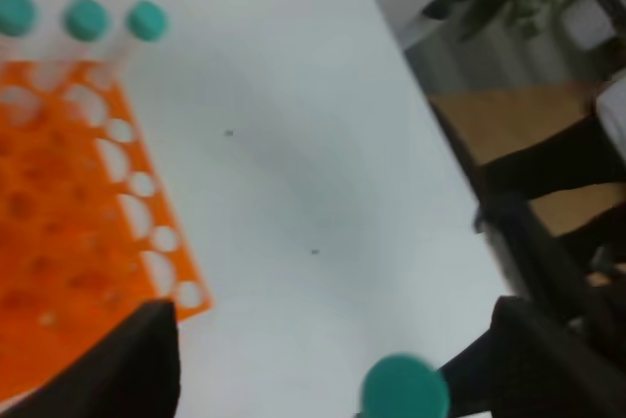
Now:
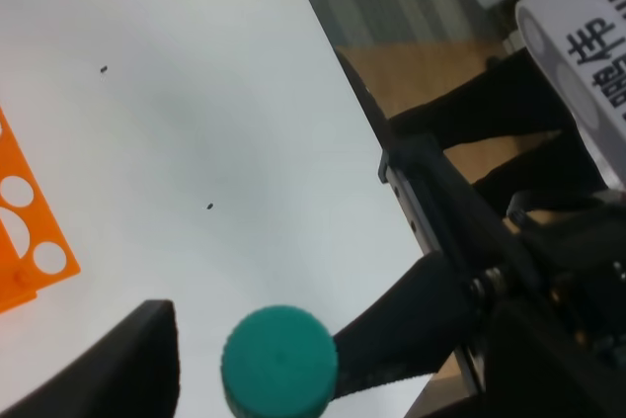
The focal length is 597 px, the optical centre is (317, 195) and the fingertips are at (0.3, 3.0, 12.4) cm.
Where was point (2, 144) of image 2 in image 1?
[156, 199]
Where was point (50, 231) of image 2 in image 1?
[191, 272]
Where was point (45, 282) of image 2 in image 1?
[186, 314]
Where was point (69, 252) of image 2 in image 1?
[206, 290]
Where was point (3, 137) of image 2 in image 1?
[157, 193]
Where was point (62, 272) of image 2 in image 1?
[199, 306]
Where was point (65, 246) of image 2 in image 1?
[203, 285]
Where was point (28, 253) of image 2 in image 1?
[172, 290]
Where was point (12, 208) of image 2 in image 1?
[162, 252]
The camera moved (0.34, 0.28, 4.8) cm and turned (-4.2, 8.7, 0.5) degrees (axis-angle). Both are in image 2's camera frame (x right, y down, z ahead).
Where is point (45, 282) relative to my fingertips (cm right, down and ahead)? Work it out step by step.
In image 1: (186, 314)
Lens distortion: small
Without the rotation = (186, 314) rotated by (4.2, -8.7, -0.5) degrees = (90, 275)
Parallax in x = 90 − 45 = 45 px
Pixels from centre = 90 − 317 = -227 px
Depth = (focal length × move right − pixels from centre × move ahead) ÷ parallax = (597 × 0.34 − (-227) × 4.8) ÷ 45 = (202.98 − (-1089.6)) ÷ 45 = 1292.58 ÷ 45 = 28.7 cm
Right of the camera ≈ -12.9 cm
Down from the camera ≈ 4.1 cm
Offset = (right, down, depth) − fingertips = (-12.9, 4.1, 28.7) − (0.3, 3.0, 12.4) = (-13.2, 1.1, 16.3) cm
Between the fingers? no
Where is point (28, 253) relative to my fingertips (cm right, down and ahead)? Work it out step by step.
In image 1: (172, 290)
Lens distortion: small
Without the rotation = (172, 290) rotated by (4.2, -8.7, -0.5) degrees = (74, 251)
Parallax in x = 74 − 28 = 46 px
Pixels from centre = 74 − 317 = -243 px
Depth = (focal length × move right − pixels from centre × move ahead) ÷ parallax = (597 × 0.34 − (-243) × 4.8) ÷ 46 = (202.98 − (-1166.4)) ÷ 46 = 1369.38 ÷ 46 = 29.8 cm
Right of the camera ≈ -14.3 cm
Down from the camera ≈ 2.8 cm
Offset = (right, down, depth) − fingertips = (-14.3, 2.8, 29.8) − (0.3, 3.0, 12.4) = (-14.6, -0.2, 17.4) cm
Between the fingers? no
